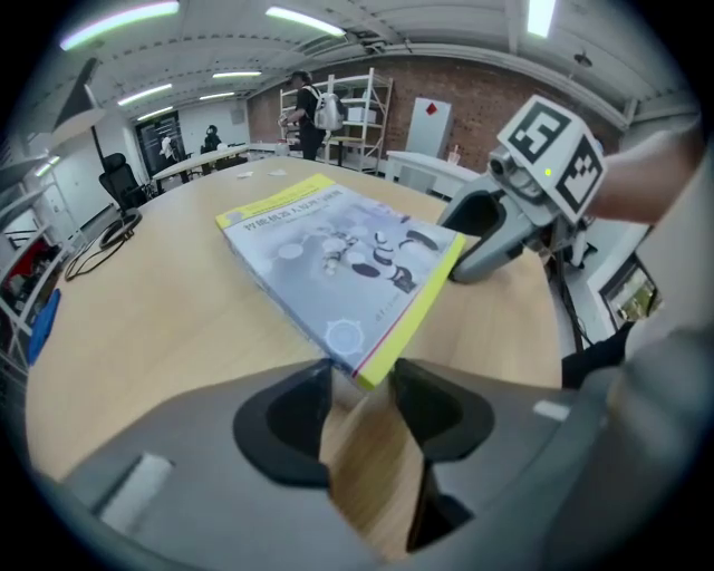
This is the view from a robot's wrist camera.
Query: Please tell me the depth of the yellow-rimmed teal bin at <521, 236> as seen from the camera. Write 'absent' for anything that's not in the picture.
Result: absent
